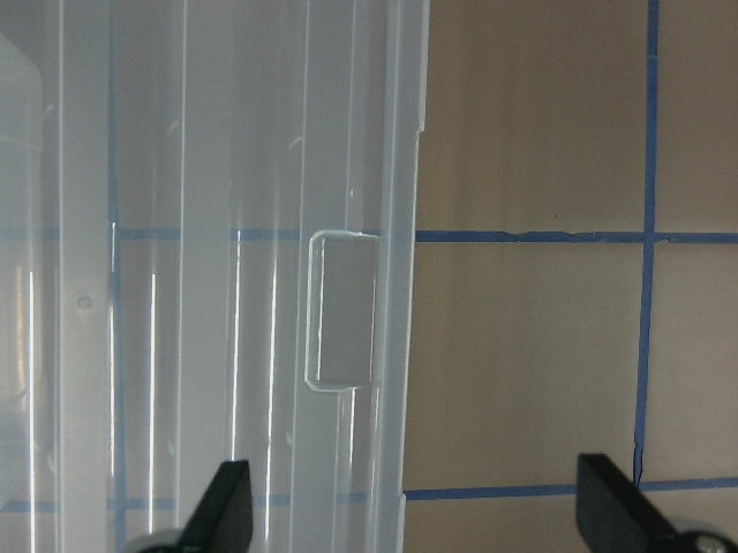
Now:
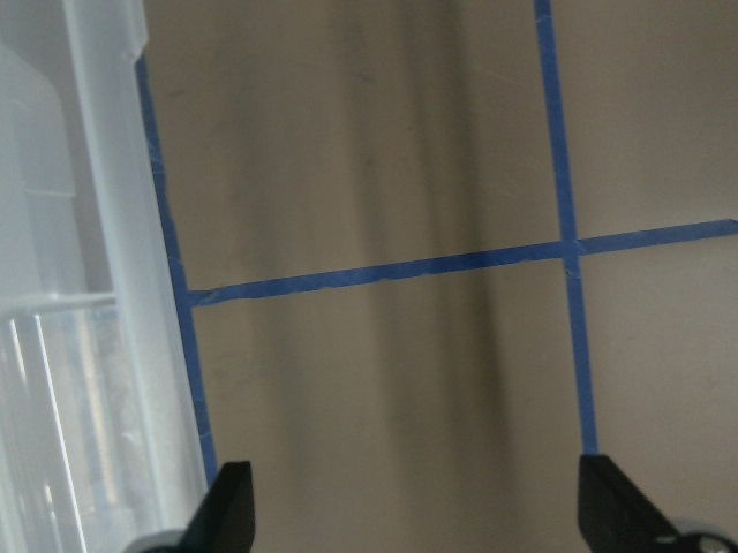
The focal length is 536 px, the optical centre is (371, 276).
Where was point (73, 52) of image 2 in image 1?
[60, 50]
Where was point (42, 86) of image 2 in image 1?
[34, 71]
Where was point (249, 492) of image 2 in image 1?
on the gripper
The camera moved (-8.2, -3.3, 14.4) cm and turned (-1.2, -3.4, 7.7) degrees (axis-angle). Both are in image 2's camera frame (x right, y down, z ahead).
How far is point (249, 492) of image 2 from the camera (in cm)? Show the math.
Match in image 1: it moves with the camera, so can't triangulate
Depth by eye ≈ 14.3 cm
